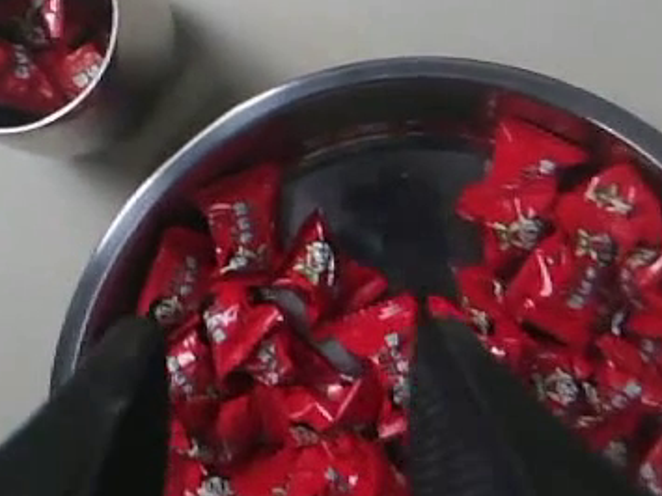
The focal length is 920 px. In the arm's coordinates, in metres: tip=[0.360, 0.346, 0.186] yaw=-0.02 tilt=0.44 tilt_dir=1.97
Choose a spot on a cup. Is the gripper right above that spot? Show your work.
Cup: at (135, 28)
Where the gripper would land: (389, 260)
Offset right in the image ~ -0.072 m
Offset up in the image ~ 0.071 m
Image right, in the arm's axes = (cos(yaw), sin(yaw)) = (cos(-0.02), sin(-0.02)) = (1.000, -0.020)
Image up, in the arm's axes = (-sin(yaw), cos(yaw)) = (0.020, 1.000)
Move = offset right * image right + offset up * image up = -0.072 * (1.000, -0.020) + 0.071 * (0.020, 1.000) = (-0.071, 0.072) m
New position = tip + move = (0.360, 0.346) + (-0.071, 0.072) = (0.289, 0.418) m
Length of the move = sqrt((-0.071)**2 + 0.072**2) = 0.101 m
Lined up (within 0.02 m)? 0.101 >= 0.02, so no
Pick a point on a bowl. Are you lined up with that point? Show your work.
Bowl: at (448, 75)
Where the gripper would land: (389, 260)
Offset right in the image ~ 0.019 m
Offset up in the image ~ 0.060 m
Image right, in the arm's axes = (cos(yaw), sin(yaw)) = (cos(-0.02), sin(-0.02)) = (1.000, -0.020)
Image up, in the arm's axes = (-sin(yaw), cos(yaw)) = (0.020, 1.000)
Move = offset right * image right + offset up * image up = 0.019 * (1.000, -0.020) + 0.060 * (0.020, 1.000) = (0.020, 0.060) m
New position = tip + move = (0.360, 0.346) + (0.020, 0.060) = (0.380, 0.406) m
Length of the move = sqrt(0.020**2 + 0.060**2) = 0.063 m
Lined up (within 0.02 m)? 0.063 >= 0.02, so no
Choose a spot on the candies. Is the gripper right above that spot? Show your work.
Candies: at (560, 269)
Where the gripper would land: (389, 260)
Offset right in the image ~ 0.053 m
Offset up in the image ~ 0.002 m
Image right, in the arm's axes = (cos(yaw), sin(yaw)) = (cos(-0.02), sin(-0.02)) = (1.000, -0.020)
Image up, in the arm's axes = (-sin(yaw), cos(yaw)) = (0.020, 1.000)
Move = offset right * image right + offset up * image up = 0.053 * (1.000, -0.020) + 0.002 * (0.020, 1.000) = (0.053, 0.001) m
New position = tip + move = (0.360, 0.346) + (0.053, 0.001) = (0.413, 0.347) m
Length of the move = sqrt(0.053**2 + 0.001**2) = 0.053 m
Lined up (within 0.02 m)? 0.053 >= 0.02, so no
